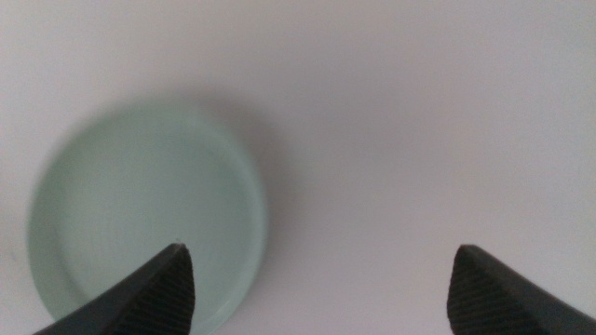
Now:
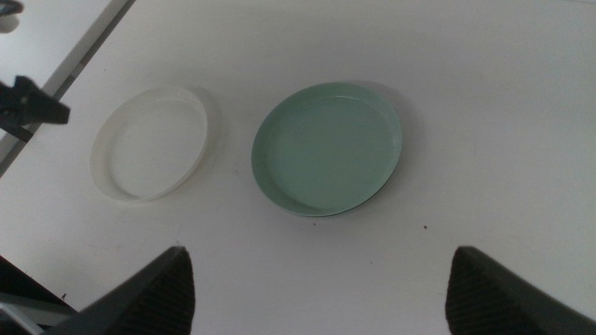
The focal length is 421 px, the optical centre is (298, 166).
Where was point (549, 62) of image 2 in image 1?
[438, 85]
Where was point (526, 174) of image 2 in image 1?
[403, 260]
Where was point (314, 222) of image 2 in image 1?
out of view
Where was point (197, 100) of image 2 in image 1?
out of view
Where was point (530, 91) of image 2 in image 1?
[412, 131]
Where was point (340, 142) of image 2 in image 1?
[157, 216]
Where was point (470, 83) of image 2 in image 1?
[337, 115]
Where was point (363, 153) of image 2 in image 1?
[192, 233]
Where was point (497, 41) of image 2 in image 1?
[373, 44]
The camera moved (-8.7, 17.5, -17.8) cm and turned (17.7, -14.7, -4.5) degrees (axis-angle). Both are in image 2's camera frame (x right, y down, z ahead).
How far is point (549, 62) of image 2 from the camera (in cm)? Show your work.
Match in image 1: (438, 85)
Lens distortion: small
Without the rotation = (438, 85) rotated by (-17.7, 14.7, 4.5) degrees = (573, 232)
Parallax in y = 232 − 62 = 170 px
Pixels from centre = 232 − 166 = 66 px
Depth = (focal length × move down − pixels from centre × move ahead) / parallax = (421 × 17.5 − 66 × (-17.8)) / 170 = (7367.5 − (-1174.8)) / 170 = 8542.3 / 170 = 50.2 cm
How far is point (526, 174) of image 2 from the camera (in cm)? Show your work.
Match in image 1: (403, 260)
Lens distortion: small
Without the rotation = (403, 260) rotated by (-17.7, 14.7, 4.5) degrees = (539, 449)
Parallax in y = 449 − 174 = 275 px
Pixels from centre = 449 − 166 = 283 px
Depth = (focal length × move down − pixels from centre × move ahead) / parallax = (421 × 17.5 − 283 × (-17.8)) / 275 = (7367.5 − (-5037.4)) / 275 = 12404.9 / 275 = 45.1 cm
